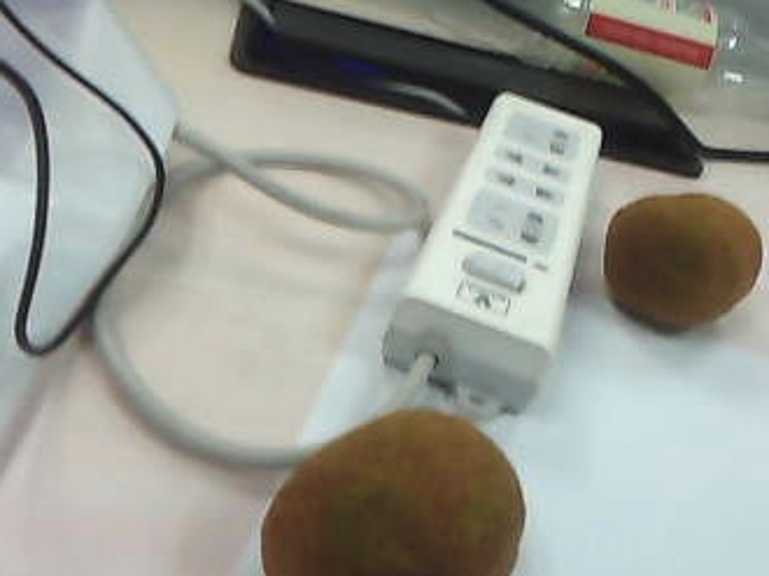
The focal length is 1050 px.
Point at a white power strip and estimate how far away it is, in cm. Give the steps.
Pixel: (483, 304)
Edge pixels: (436, 224), (572, 275)
Span in pixels = sqrt((572 - 436)**2 + (275 - 224)**2) = 145 px
Actual span ~ 5.4 cm
Distance from the camera = focal length * actual span / span in pixels = 1050 * 5.4 / 145 = 39.1 cm
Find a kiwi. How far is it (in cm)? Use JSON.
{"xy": [394, 528], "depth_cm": 24.8}
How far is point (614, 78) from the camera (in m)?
0.639
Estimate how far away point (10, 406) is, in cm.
29.7
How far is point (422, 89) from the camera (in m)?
0.565
